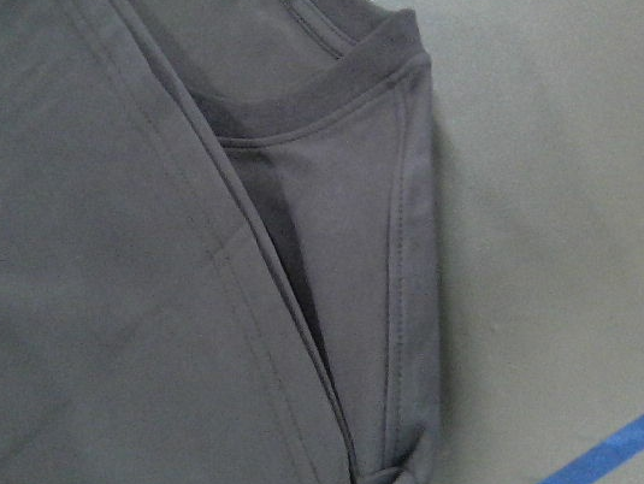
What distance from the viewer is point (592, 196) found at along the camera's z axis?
207 mm

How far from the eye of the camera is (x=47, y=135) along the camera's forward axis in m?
0.265

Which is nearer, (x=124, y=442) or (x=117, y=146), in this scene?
(x=124, y=442)

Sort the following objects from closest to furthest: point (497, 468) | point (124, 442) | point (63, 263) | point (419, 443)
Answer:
point (419, 443), point (497, 468), point (124, 442), point (63, 263)

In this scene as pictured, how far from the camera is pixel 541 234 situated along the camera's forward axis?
0.209 m

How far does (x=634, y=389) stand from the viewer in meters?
0.200

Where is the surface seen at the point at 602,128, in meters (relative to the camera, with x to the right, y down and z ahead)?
(0.105, -0.043, 0.209)

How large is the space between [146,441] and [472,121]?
18.4 cm

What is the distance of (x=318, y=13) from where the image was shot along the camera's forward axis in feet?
0.769

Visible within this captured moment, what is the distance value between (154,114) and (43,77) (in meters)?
0.068

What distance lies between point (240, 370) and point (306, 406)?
33mm

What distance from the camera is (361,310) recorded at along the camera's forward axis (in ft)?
0.666

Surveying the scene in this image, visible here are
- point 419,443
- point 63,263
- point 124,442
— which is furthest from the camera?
point 63,263

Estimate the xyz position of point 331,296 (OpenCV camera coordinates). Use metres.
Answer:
(0.004, 0.021, 0.211)

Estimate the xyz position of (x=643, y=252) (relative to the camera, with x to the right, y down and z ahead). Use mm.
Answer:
(117, 4, 203)

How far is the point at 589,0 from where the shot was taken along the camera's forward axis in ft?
0.697

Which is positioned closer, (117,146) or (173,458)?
(173,458)

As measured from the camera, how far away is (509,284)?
21.0cm

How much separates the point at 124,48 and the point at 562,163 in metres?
0.198

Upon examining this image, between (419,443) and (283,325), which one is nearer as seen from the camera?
(419,443)

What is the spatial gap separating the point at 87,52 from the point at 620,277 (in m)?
0.252

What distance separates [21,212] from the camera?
0.859 ft
